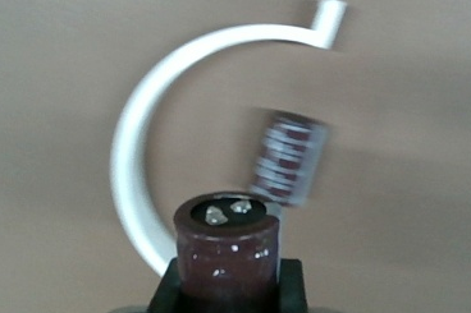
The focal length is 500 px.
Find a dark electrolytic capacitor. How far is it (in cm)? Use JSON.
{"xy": [228, 233], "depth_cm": 12.6}
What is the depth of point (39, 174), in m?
0.294
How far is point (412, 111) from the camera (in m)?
0.281
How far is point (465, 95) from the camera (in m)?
0.278
